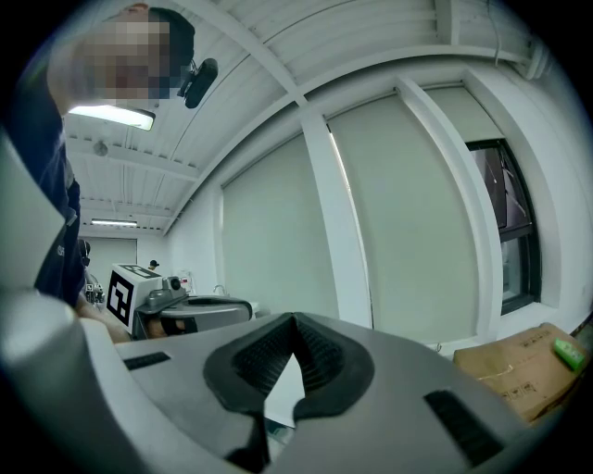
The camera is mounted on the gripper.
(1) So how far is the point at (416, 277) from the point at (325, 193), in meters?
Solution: About 0.852 meters.
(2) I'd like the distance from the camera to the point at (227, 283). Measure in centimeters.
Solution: 170.0 centimeters.
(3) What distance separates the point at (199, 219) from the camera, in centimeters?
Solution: Roughly 202.9 centimeters.
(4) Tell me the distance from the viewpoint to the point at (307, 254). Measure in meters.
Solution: Close to 1.152 meters.
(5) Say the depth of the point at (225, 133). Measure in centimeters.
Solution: I'd estimate 136.7 centimeters.
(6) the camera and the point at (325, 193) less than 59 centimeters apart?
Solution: no
